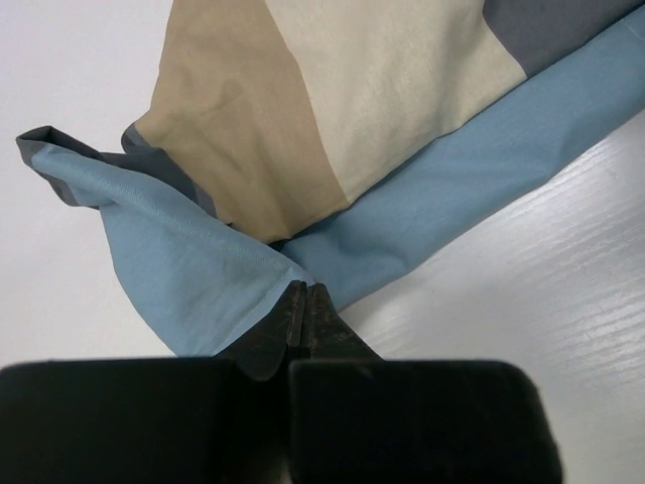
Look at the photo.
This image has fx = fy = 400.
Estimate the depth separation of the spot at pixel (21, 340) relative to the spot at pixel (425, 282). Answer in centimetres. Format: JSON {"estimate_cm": 10.6}
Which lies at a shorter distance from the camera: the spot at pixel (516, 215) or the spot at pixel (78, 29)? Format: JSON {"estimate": "spot at pixel (516, 215)"}
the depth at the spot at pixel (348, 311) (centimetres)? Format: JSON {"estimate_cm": 23.0}
